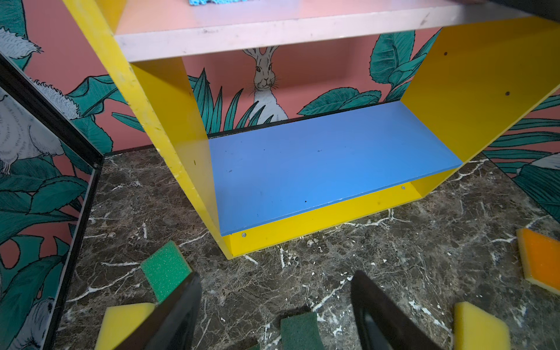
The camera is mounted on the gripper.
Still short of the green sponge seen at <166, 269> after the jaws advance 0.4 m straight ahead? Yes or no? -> no
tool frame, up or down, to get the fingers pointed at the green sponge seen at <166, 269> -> Shift down.
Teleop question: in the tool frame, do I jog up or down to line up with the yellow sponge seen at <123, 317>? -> The gripper should go down.
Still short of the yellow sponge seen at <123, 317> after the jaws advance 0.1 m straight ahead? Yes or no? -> yes
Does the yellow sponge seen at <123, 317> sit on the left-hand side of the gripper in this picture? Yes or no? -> yes
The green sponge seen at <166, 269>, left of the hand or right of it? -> Should be left.
